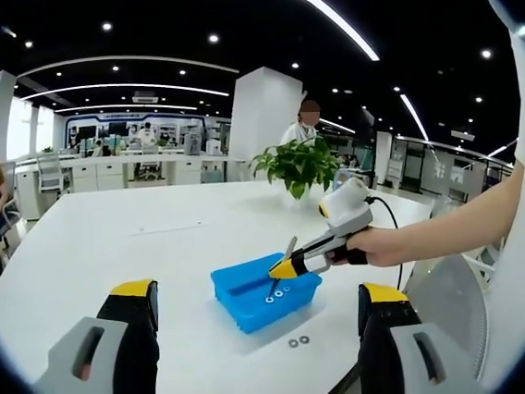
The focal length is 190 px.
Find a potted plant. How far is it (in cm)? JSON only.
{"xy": [303, 165], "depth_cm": 73.6}
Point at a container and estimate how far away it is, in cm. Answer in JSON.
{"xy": [242, 285], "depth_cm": 34.7}
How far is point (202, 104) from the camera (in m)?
5.293
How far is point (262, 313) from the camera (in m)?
0.236
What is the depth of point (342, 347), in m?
0.206
